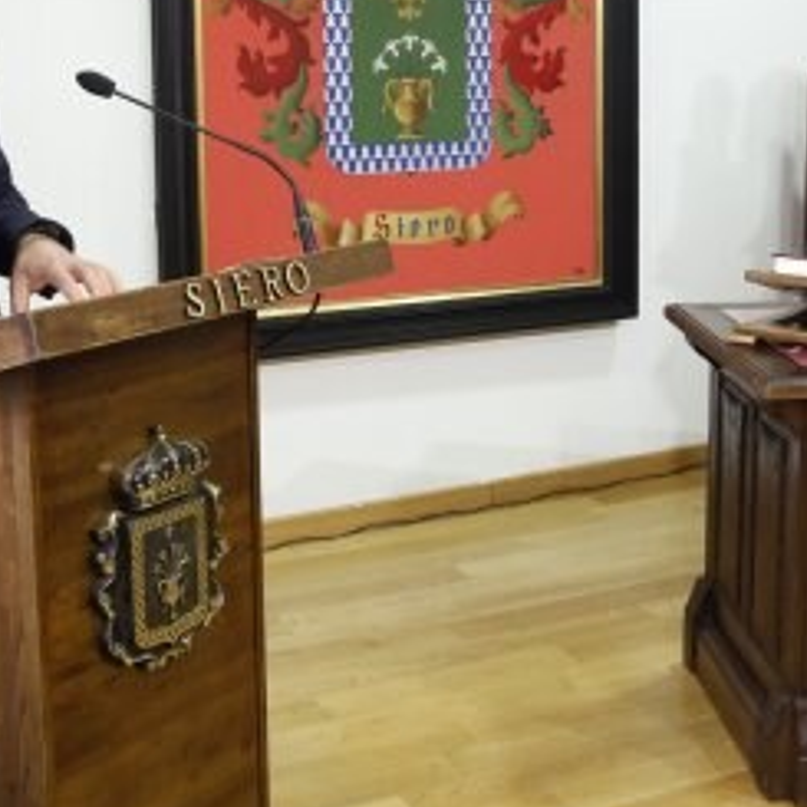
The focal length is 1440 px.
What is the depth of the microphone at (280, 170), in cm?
176.0
